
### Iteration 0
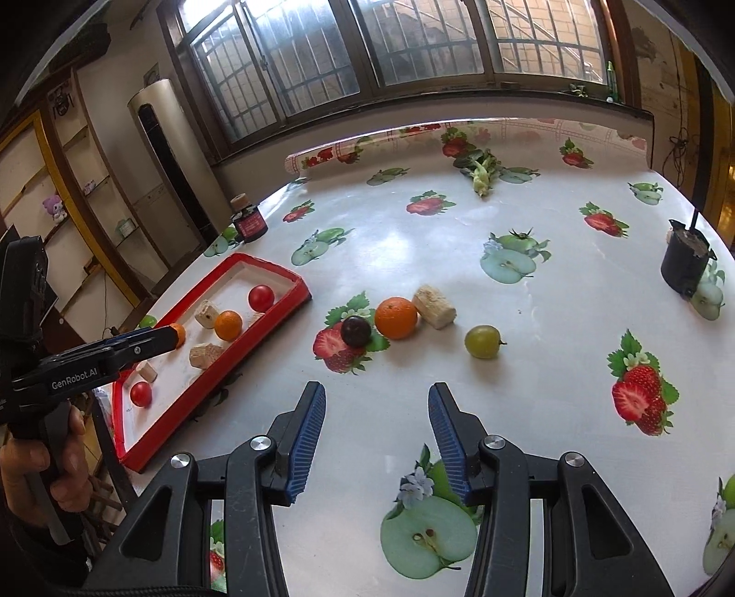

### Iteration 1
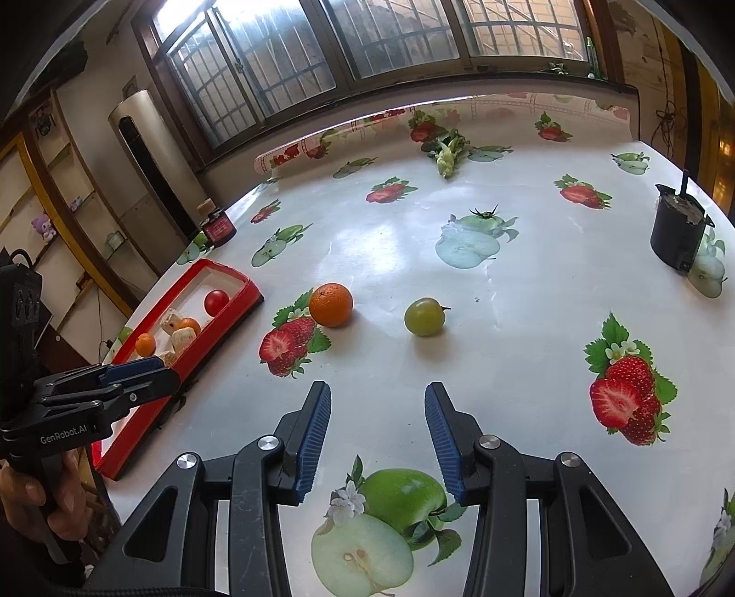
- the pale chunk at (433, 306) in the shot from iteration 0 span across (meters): 0.025
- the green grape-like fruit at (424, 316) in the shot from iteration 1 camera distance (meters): 0.187
